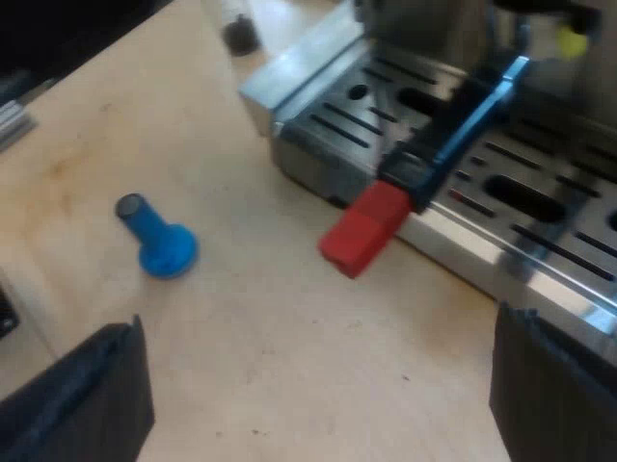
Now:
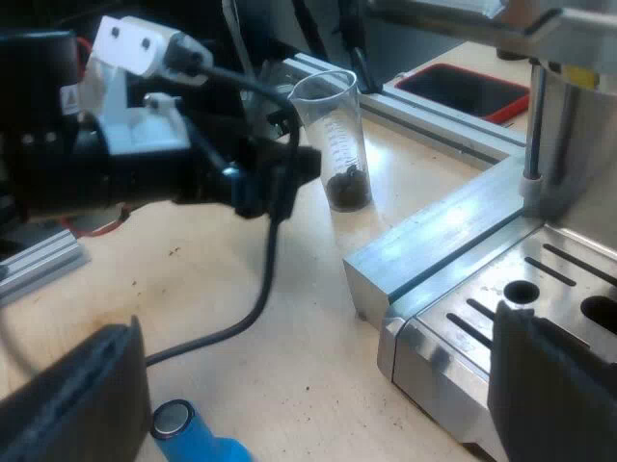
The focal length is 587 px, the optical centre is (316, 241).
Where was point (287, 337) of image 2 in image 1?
[207, 157]
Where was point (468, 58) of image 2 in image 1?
out of view
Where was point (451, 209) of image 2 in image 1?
[314, 40]
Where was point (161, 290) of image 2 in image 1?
[102, 139]
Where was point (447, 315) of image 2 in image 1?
[311, 116]
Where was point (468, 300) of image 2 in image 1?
[324, 104]
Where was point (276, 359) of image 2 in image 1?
[201, 173]
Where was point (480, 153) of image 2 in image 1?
out of view
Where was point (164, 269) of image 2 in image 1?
[100, 122]
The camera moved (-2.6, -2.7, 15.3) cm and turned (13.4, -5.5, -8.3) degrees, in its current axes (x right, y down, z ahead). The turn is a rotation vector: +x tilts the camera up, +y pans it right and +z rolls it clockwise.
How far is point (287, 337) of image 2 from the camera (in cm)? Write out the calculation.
In image 1: (207, 157)
Lens distortion: small
Corrected for the turn = (207, 157) rotated by (-13.4, 5.5, 8.3) degrees = (268, 284)
Disparity in y = 284 - 337 = -53 px
Pixels from centre = 284 - 241 = 43 px
Depth = (focal length * move down - pixels from centre * move ahead) / disparity = (587 * (-2.7) - 43 * 15.3) / (-53) = (-1584.9 - 657.9) / (-53) = -2242.8 / (-53) = 42.3 cm
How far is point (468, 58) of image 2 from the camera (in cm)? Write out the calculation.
In image 1: out of view, so can't triangulate
Estimated depth ≈ 70.0 cm
